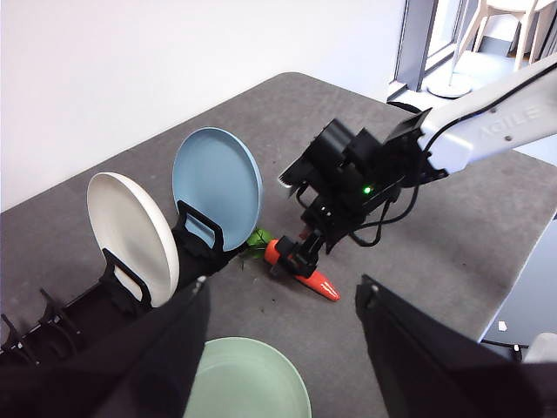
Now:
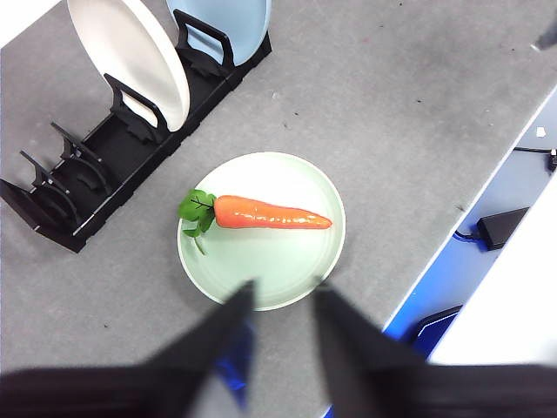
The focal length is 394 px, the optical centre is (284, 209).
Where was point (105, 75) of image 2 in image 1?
[104, 249]
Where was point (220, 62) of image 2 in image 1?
[211, 246]
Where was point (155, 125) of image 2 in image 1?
[139, 299]
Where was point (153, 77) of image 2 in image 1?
[148, 257]
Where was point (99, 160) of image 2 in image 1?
[77, 332]
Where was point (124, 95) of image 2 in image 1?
[117, 268]
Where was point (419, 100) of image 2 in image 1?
hidden
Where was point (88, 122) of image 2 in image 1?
[74, 288]
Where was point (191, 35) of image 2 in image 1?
[189, 220]
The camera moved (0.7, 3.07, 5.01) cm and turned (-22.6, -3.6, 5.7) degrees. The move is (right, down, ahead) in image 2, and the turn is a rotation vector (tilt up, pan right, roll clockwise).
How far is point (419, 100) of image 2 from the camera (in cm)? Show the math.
Match in image 1: hidden, so can't triangulate
Estimated depth ≈ 53.8 cm
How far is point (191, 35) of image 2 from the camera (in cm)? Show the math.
Match in image 1: (189, 220)
Lens distortion: small
With the camera's turn undone = (189, 220) rotated by (22.6, 3.6, -5.7) degrees = (203, 68)
Parallax in y = 68 − 35 = 33 px
Pixels from centre = 68 − 209 = -141 px
Depth = (focal length × move down − pixels from centre × move ahead) ÷ parallax = (394 × 3.07 − (-141) × 5.01) ÷ 33 = (1209.58 − (-706.41)) ÷ 33 = 1915.99 ÷ 33 = 58.1 cm
